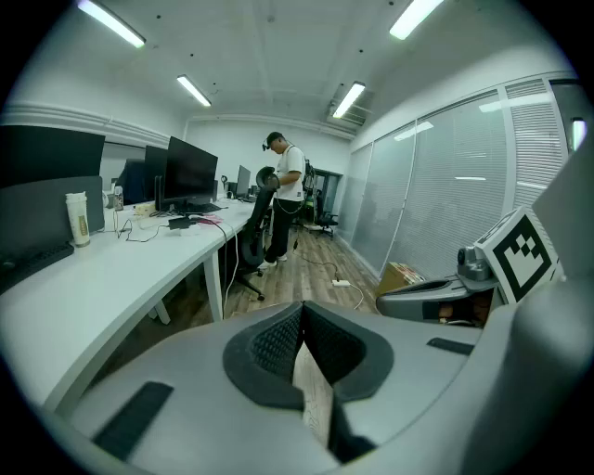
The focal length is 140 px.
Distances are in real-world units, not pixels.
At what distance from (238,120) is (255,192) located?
222.5 centimetres

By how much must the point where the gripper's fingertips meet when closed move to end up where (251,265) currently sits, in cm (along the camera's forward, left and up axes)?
(97.0, 37.8, -20.8)

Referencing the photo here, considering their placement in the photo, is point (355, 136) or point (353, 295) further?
point (355, 136)

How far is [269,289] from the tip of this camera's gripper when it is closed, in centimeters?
143.2

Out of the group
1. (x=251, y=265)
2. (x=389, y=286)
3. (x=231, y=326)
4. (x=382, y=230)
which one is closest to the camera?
(x=231, y=326)

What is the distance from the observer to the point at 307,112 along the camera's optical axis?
3038 millimetres

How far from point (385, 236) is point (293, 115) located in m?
3.650

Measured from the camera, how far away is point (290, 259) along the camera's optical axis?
2.136m

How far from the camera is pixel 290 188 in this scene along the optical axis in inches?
57.51

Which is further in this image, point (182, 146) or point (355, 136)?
point (355, 136)

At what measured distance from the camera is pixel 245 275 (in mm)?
1544

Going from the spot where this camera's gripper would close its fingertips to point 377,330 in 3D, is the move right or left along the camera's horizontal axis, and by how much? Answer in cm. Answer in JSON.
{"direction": "right", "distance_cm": 3.3}

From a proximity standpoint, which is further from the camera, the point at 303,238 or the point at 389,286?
the point at 303,238

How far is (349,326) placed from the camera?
0.066 metres

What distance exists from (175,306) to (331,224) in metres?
3.224

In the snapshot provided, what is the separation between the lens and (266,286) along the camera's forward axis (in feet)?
4.744

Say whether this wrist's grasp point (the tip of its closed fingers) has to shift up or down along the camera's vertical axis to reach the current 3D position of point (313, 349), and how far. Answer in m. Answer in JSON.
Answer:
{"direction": "down", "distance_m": 0.037}

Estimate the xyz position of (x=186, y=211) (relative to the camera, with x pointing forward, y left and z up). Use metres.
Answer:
(0.777, 0.739, 0.147)

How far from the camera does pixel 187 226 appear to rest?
503mm

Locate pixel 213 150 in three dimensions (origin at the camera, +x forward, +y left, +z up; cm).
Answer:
(313.9, 227.4, 223.5)

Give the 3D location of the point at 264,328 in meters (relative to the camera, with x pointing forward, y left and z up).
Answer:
(0.065, 0.018, -0.051)

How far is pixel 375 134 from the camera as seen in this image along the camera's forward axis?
2268mm

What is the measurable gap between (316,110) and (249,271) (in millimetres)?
4124

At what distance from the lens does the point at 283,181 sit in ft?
4.261

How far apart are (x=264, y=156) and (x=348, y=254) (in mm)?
3217

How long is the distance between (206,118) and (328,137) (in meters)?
3.445

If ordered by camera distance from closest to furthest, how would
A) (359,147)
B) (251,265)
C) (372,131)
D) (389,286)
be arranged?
(251,265) → (389,286) → (372,131) → (359,147)
